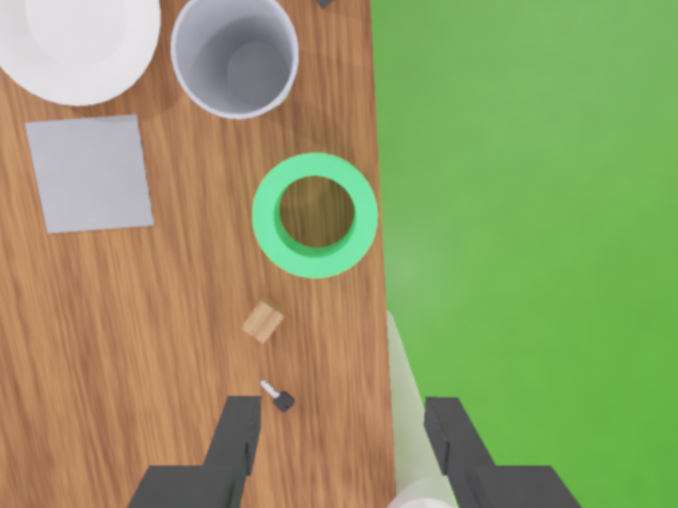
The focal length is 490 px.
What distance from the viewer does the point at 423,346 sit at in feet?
4.056

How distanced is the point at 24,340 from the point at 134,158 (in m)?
0.232

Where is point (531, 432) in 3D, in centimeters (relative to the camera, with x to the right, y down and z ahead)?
(50.5, 46.9, 128.9)

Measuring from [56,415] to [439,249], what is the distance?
868 millimetres

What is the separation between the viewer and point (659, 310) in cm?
122.1

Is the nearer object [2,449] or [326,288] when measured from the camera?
[326,288]

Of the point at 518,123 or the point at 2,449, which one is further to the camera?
the point at 518,123

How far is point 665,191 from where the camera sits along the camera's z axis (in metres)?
1.159

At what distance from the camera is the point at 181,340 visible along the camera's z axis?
1.718 feet

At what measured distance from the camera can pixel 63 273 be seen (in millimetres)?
507

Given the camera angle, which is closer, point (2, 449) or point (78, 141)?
point (78, 141)

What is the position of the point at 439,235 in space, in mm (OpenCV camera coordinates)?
(239, -43, 1177)

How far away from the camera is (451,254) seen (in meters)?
1.187

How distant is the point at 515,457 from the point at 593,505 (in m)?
0.269

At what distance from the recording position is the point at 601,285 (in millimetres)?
1206

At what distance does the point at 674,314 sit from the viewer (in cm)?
122.3

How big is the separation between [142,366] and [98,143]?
0.235 m
